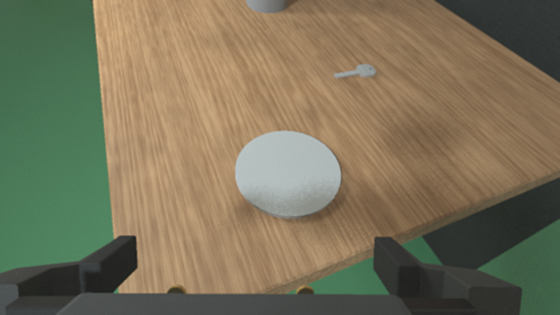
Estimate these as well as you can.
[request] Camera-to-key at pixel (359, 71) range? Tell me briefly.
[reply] 35.7 centimeters from the camera.
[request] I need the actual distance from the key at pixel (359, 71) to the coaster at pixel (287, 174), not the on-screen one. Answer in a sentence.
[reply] The distance is about 17.7 centimeters.
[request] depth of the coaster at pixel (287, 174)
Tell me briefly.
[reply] 25.4 centimeters, roughly.
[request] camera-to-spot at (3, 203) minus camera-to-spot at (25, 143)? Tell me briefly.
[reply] Around -17.1 centimeters, I think.
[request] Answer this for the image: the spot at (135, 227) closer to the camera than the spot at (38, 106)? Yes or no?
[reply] yes
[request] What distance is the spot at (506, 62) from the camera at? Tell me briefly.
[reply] 39.9 centimeters from the camera.
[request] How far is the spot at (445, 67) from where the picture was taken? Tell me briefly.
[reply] 38.1 centimeters or so.
